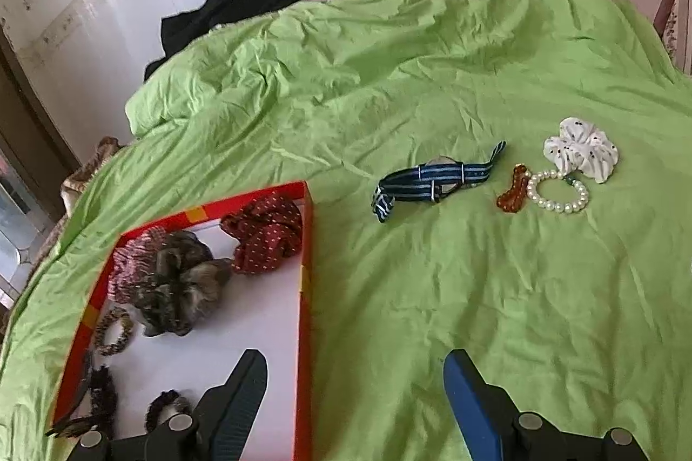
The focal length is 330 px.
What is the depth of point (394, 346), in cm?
22.1
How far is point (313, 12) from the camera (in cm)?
44.7
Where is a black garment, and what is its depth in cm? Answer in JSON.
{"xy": [230, 11], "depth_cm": 50.5}
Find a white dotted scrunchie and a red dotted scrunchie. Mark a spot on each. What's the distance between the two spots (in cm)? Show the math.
White dotted scrunchie: pixel (581, 151), depth ≈ 25.9 cm
Red dotted scrunchie: pixel (265, 231), depth ≈ 28.4 cm
Difference across the image ≈ 31.3 cm
Depth difference = 28.4 - 25.9 = 2.5 cm
Straight-line distance = √(difference across the image² + depth difference²) = √(31.3² + 2.5²) = 31.4 cm
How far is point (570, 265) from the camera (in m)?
0.225
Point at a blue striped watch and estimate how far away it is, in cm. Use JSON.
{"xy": [432, 181], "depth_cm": 30.7}
